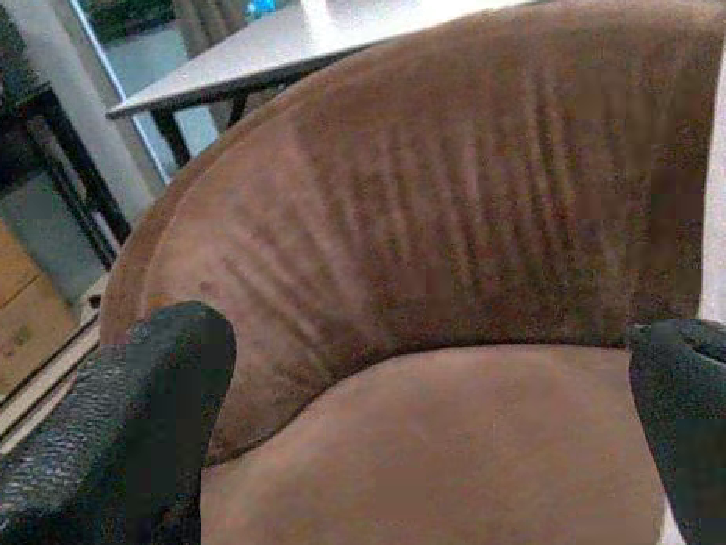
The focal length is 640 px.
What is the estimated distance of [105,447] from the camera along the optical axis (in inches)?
2.51

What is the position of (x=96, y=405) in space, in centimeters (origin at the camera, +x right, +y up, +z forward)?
(-2.9, -1.5, 6.9)

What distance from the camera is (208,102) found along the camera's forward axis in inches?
39.88

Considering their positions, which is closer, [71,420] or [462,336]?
[71,420]

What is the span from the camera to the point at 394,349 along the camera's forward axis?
839 mm

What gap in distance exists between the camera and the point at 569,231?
27.20 inches

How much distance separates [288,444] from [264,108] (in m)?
0.425

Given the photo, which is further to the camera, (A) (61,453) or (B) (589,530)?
(B) (589,530)

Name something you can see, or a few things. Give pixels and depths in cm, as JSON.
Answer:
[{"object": "sofa seat", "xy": [455, 481], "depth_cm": 60.5}]

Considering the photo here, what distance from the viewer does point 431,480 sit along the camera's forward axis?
616 mm

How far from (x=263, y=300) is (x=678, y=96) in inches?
19.49

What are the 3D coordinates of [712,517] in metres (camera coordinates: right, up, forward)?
(0.043, -0.030, 0.076)

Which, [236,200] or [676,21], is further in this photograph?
[236,200]

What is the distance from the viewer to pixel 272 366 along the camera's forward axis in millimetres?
779

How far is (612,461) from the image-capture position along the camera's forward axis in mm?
579

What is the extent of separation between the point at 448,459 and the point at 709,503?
58.1cm

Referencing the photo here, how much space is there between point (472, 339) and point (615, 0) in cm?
42.0

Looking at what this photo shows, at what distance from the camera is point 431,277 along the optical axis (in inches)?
30.50
